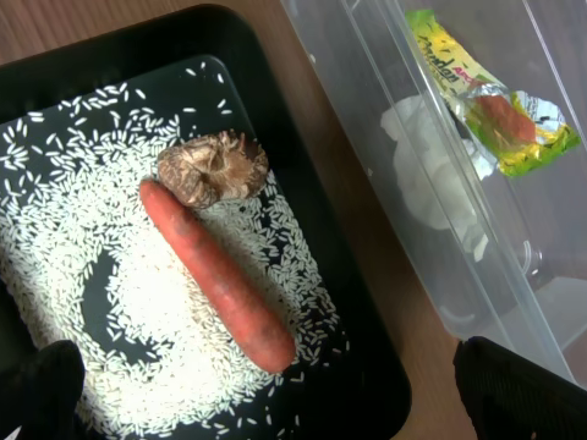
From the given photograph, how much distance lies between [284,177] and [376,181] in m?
0.067

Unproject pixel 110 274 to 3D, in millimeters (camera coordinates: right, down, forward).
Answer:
(-106, 31, 223)

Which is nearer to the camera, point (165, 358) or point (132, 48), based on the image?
point (132, 48)

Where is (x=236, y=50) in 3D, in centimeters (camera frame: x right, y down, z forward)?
(-3.4, -10.1, 23.4)

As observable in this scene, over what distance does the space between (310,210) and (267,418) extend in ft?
0.445

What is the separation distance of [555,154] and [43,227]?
0.294 meters

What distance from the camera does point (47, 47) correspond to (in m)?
0.218

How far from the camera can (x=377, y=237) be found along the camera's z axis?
0.943 feet

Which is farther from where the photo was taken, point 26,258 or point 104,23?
point 104,23

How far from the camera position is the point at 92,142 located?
22.2 cm

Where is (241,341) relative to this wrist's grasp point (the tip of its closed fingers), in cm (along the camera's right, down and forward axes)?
(-2.3, 3.6, 13.1)

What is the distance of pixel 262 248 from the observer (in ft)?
0.839

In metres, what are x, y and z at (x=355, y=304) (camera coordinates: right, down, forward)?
(0.039, 0.054, 0.256)

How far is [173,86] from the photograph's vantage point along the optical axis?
0.239 metres

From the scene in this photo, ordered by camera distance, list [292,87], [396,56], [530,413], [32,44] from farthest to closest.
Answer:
[292,87]
[32,44]
[396,56]
[530,413]

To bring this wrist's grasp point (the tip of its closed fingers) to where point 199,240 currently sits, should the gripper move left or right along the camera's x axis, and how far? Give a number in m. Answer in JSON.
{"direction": "left", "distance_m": 0.046}

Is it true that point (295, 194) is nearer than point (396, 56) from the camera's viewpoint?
No

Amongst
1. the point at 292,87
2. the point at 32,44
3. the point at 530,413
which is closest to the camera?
the point at 530,413

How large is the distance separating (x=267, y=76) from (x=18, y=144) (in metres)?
0.143

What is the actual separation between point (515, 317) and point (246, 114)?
19.5cm

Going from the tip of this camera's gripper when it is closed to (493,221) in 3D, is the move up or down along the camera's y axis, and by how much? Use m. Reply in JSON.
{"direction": "up", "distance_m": 0.033}

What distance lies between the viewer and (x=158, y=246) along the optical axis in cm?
23.3

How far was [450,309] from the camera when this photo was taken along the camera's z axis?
0.285 m

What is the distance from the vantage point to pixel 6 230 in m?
0.205

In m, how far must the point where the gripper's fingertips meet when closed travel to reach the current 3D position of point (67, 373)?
0.045

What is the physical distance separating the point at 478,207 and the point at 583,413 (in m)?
0.146

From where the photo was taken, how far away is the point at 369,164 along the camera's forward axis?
0.899 ft
